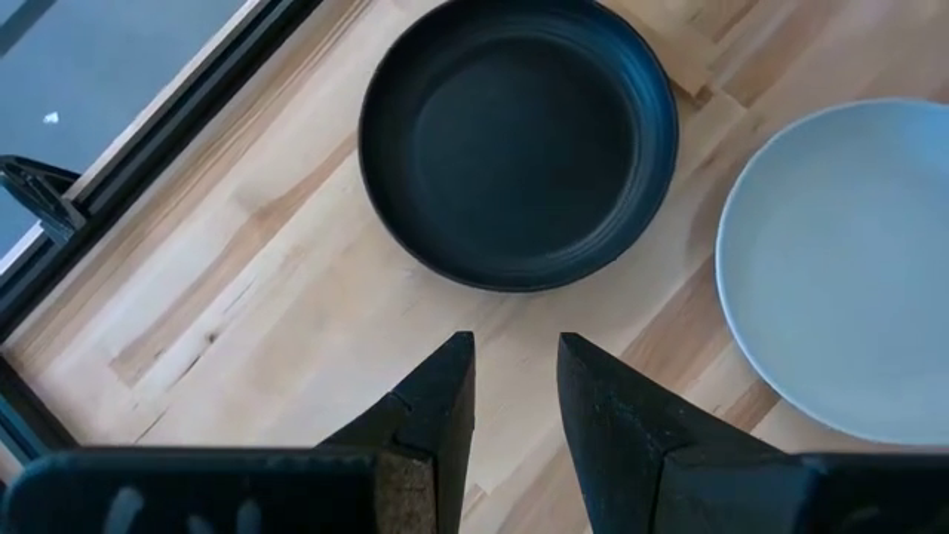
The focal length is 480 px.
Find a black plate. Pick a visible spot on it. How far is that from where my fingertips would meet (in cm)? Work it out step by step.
Where the fingertips would meet: pixel (522, 355), depth ≈ 11.0 cm
Black plate: pixel (518, 141), depth ≈ 31.6 cm
Ahead = object depth - fingertip depth = 31.6 - 11.0 = 20.6 cm
Right of the fingertips ≈ 1.6 cm
Down from the fingertips ≈ -10.4 cm
Straight-line distance = sqrt(ahead^2 + right^2 + down^2) = sqrt(20.6^2 + 1.6^2 + (-10.4)^2) = 23.1 cm
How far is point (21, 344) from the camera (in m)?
0.34
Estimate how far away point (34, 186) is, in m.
0.32
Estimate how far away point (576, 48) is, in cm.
31.4
